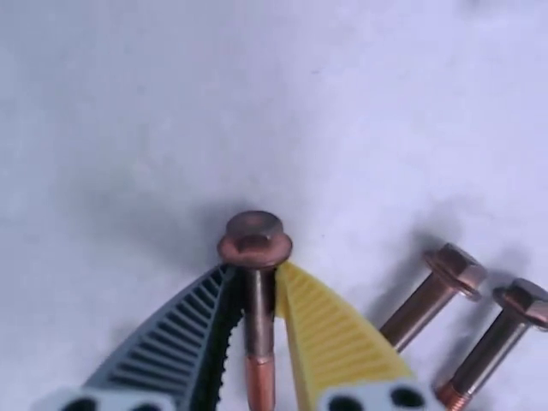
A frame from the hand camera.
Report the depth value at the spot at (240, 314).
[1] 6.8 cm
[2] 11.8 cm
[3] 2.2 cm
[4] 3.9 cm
2
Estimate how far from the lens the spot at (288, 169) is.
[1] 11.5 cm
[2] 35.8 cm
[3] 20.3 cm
1
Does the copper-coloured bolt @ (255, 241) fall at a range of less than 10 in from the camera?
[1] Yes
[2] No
1
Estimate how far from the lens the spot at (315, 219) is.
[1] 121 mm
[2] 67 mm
1
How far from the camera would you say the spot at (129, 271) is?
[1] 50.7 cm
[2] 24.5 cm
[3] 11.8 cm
3
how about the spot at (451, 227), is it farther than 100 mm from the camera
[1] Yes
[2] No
1
